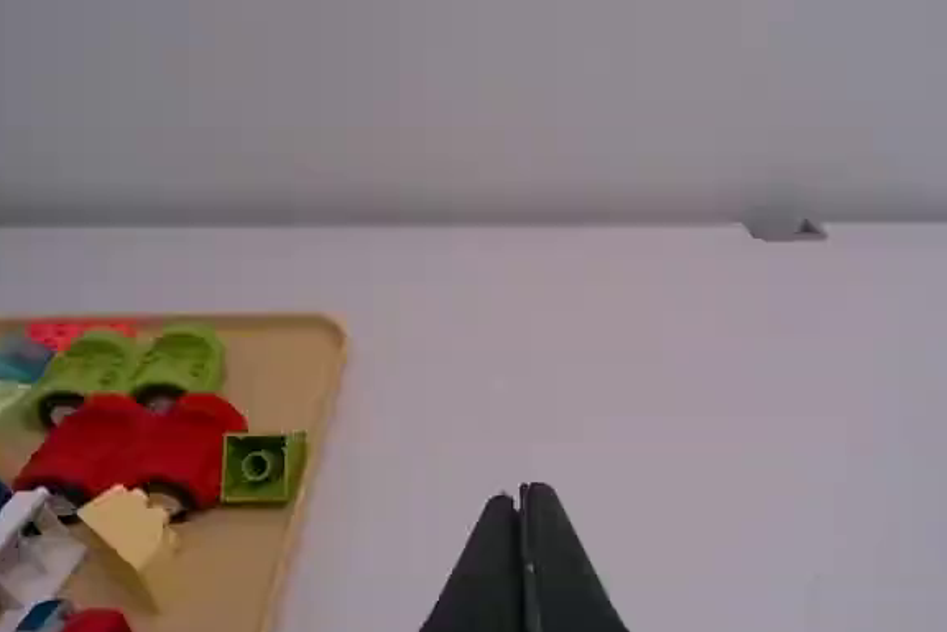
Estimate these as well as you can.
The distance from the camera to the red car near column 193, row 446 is thirty-one centimetres.
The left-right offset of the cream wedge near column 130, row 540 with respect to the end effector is sixteen centimetres to the left.
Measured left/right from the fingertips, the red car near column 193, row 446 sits sixteen centimetres to the left.
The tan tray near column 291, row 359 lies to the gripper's left.
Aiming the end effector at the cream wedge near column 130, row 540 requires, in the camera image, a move down.
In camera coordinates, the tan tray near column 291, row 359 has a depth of forty-one centimetres.
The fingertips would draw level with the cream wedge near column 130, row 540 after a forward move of twelve centimetres.
